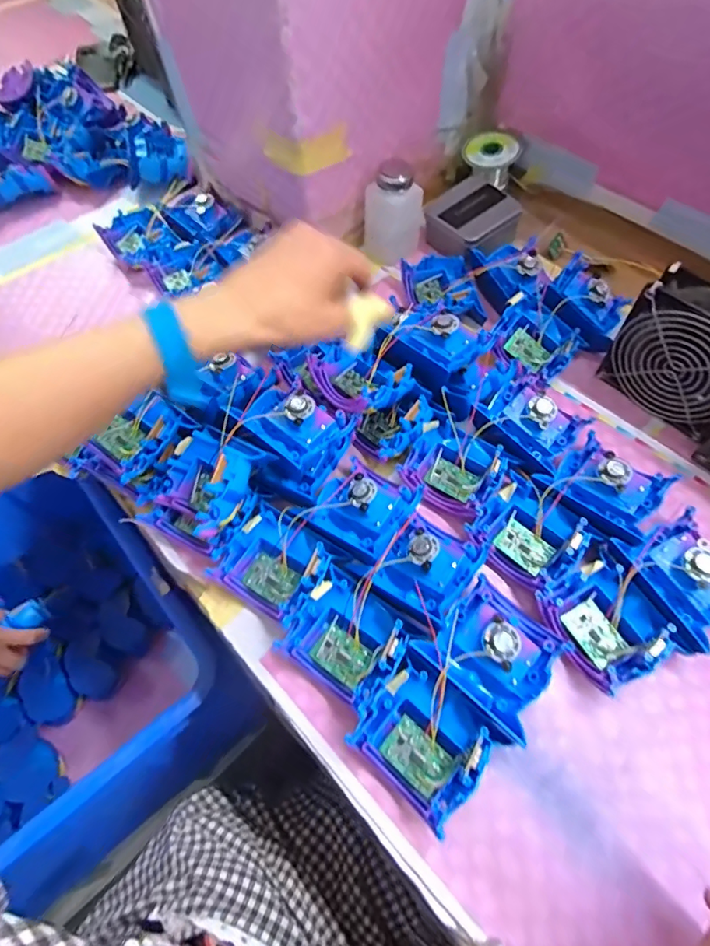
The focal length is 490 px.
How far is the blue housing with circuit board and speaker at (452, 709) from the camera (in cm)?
35.3
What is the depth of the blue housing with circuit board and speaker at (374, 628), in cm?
37.9
